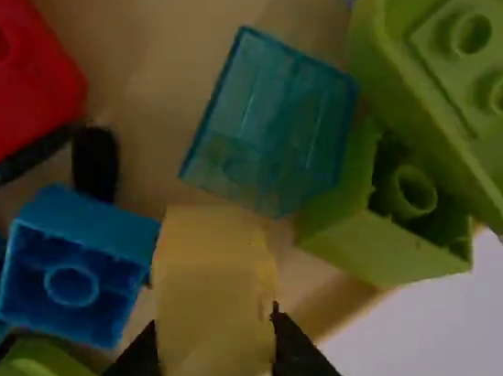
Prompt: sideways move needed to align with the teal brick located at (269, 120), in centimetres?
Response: 1.2 centimetres right

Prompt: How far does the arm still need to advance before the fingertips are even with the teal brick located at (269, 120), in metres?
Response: about 0.014 metres

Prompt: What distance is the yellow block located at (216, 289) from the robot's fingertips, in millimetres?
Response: about 33 millimetres

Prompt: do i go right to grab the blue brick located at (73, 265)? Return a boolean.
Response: false

